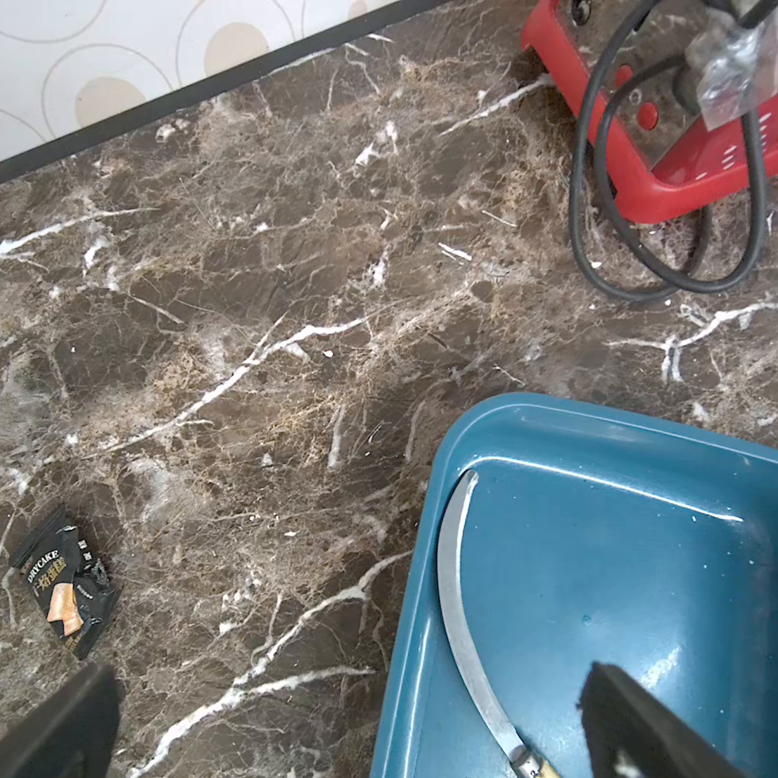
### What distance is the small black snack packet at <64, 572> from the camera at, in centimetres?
around 29.4 centimetres

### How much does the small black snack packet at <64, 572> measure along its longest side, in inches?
around 3.1 inches

